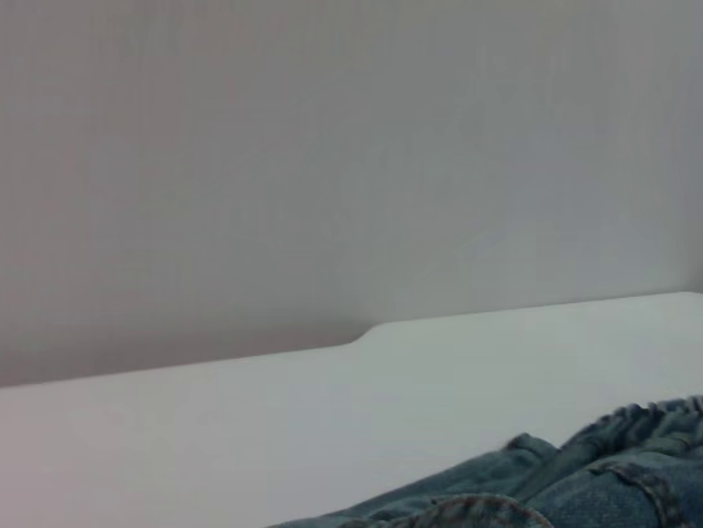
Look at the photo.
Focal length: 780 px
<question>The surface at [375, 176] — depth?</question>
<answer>45.9 cm</answer>
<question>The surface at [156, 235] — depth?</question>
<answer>38.9 cm</answer>
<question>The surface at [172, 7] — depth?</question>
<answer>35.9 cm</answer>
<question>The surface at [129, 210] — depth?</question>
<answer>37.7 cm</answer>
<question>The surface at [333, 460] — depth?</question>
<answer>33.0 cm</answer>
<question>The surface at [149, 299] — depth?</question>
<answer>39.8 cm</answer>
